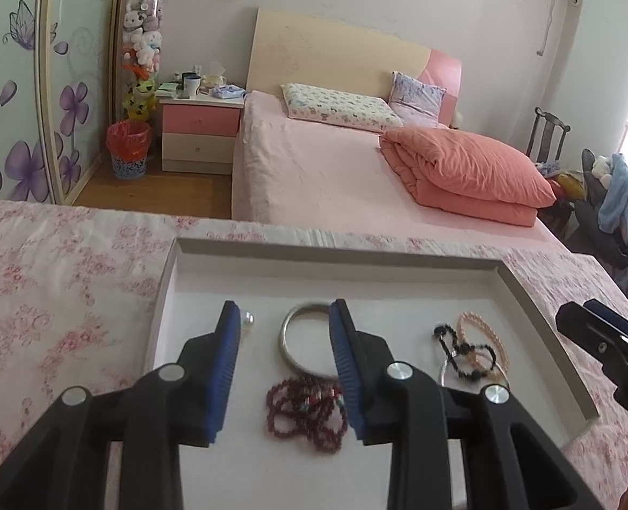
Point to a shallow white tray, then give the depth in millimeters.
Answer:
(533, 363), 250 millimeters

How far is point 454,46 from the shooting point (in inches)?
74.01

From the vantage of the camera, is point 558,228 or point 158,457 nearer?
point 158,457

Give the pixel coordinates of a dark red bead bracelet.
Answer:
(308, 412)

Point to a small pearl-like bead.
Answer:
(247, 319)

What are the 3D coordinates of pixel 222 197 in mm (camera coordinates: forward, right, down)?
(1660, -475, -300)

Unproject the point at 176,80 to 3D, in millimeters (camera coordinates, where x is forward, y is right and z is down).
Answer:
(1654, -812, -1040)

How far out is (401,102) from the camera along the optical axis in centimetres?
190.3

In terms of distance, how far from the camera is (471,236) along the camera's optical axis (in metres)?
1.08

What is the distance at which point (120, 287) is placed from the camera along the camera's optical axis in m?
0.22

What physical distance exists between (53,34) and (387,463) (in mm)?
1595

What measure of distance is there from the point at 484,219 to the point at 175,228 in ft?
4.05

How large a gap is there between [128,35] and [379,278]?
1.90 m

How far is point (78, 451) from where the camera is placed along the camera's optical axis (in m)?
0.05

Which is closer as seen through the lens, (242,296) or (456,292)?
(242,296)

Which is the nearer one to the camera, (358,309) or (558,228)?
(358,309)

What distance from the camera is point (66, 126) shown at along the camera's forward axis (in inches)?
44.59

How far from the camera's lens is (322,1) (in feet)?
5.16

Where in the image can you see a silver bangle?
[305,342]

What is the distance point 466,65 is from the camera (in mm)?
1982

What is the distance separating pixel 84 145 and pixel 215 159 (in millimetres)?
766
